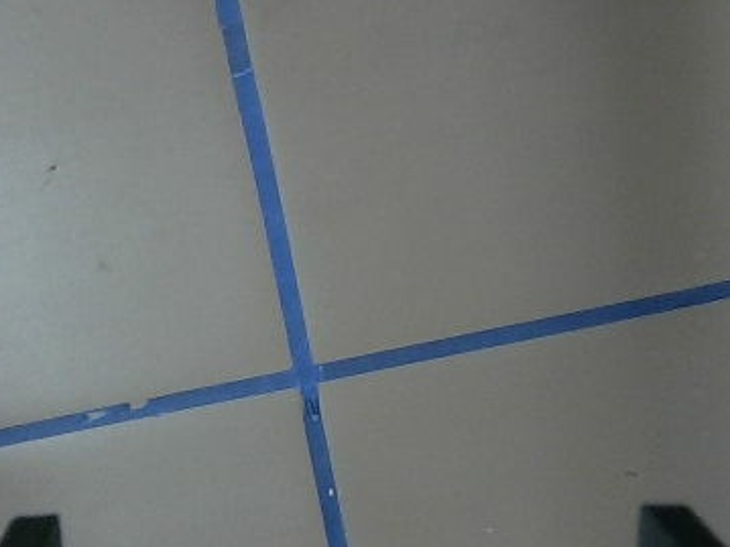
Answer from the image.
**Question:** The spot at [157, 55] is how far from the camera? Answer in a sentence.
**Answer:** I'd estimate 40.0 centimetres.

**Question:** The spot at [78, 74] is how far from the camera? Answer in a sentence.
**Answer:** I'd estimate 39.8 centimetres.

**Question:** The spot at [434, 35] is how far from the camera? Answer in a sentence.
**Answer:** I'd estimate 41.6 centimetres.

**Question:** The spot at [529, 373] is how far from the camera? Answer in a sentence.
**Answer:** I'd estimate 49.0 centimetres.

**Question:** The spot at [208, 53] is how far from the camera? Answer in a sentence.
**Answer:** I'd estimate 40.3 centimetres.

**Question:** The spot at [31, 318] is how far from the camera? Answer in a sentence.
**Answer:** I'd estimate 44.0 centimetres.

